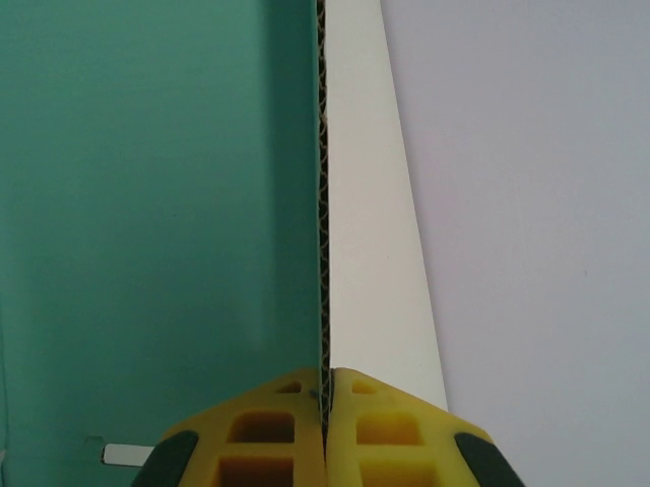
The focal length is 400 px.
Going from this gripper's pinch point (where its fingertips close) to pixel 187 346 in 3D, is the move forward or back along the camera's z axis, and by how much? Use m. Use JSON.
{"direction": "forward", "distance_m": 0.037}

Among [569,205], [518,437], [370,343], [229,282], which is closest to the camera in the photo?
[229,282]

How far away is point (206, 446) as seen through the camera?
0.198 ft

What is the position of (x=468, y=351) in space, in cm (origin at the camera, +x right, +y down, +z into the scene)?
(17.6, 13.5, 49.1)

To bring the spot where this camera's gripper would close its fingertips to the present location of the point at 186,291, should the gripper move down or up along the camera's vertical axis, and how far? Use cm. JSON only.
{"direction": "up", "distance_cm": 2.0}

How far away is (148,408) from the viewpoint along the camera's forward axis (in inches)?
5.28

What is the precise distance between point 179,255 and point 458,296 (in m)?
0.421

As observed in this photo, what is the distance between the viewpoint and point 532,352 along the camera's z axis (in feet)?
1.482

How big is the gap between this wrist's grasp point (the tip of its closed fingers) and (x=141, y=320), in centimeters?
7.4

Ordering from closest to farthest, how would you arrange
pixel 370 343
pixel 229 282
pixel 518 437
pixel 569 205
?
pixel 229 282, pixel 370 343, pixel 569 205, pixel 518 437

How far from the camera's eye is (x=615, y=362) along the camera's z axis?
410 mm

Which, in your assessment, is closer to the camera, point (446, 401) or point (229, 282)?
point (229, 282)

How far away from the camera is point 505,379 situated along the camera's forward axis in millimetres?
473

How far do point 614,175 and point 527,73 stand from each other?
0.443 ft

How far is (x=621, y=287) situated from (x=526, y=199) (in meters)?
0.127

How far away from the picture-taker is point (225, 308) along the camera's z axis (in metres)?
0.130

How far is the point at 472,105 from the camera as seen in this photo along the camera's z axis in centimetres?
44.5

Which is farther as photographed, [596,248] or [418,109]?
[418,109]

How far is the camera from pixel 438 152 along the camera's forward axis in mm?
475

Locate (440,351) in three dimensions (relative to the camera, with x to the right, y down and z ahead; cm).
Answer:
(14.6, 14.1, 51.1)

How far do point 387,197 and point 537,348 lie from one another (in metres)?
0.244

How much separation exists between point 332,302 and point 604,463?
0.378 m

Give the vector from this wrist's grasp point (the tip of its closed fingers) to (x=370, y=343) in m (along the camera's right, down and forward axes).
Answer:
(0.038, 0.056, 0.266)

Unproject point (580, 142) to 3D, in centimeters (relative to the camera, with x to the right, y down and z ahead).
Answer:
(25.5, -10.1, 39.5)

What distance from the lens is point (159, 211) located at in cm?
12.8

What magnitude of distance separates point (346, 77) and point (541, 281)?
0.991 feet

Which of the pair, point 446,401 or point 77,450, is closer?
point 77,450
